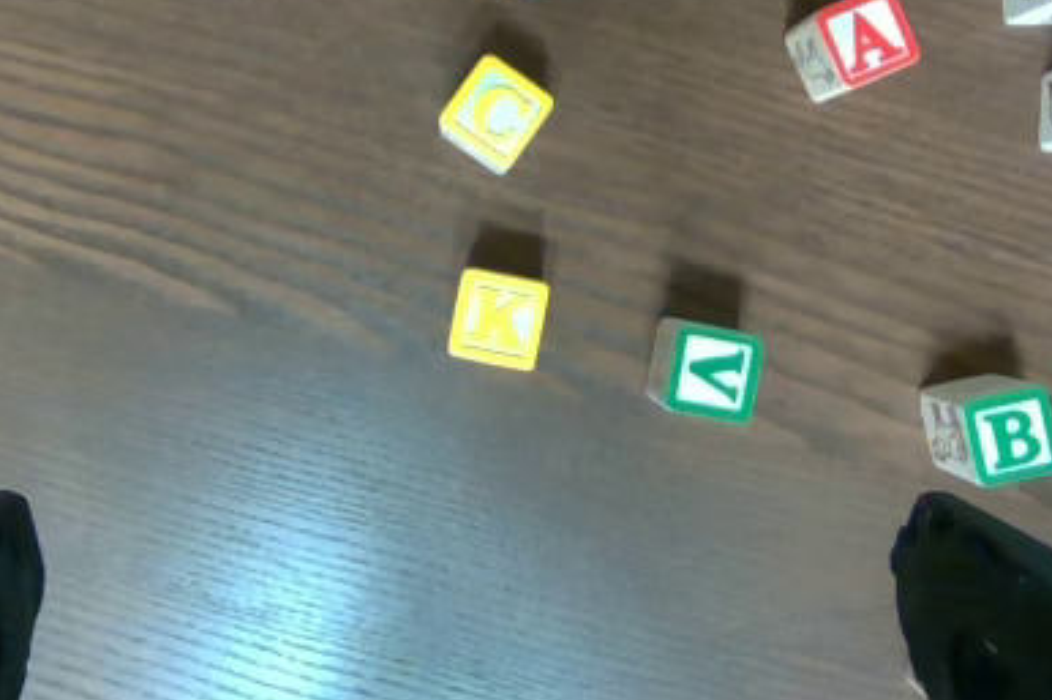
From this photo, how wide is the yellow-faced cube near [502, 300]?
About 2.9cm.
